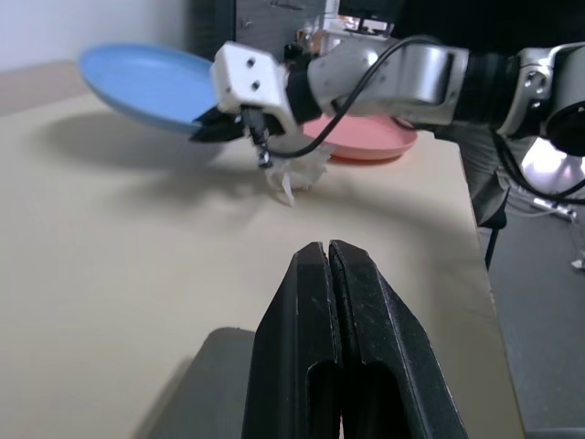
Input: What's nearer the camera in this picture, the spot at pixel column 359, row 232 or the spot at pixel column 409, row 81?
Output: the spot at pixel column 409, row 81
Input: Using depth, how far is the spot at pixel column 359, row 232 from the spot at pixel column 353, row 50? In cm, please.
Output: approx. 16 centimetres
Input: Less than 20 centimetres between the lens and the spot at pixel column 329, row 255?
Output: yes
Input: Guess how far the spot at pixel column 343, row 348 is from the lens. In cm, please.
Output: approx. 6 centimetres
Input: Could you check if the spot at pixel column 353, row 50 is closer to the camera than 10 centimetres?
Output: no
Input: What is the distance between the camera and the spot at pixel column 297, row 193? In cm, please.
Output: approx. 38 centimetres
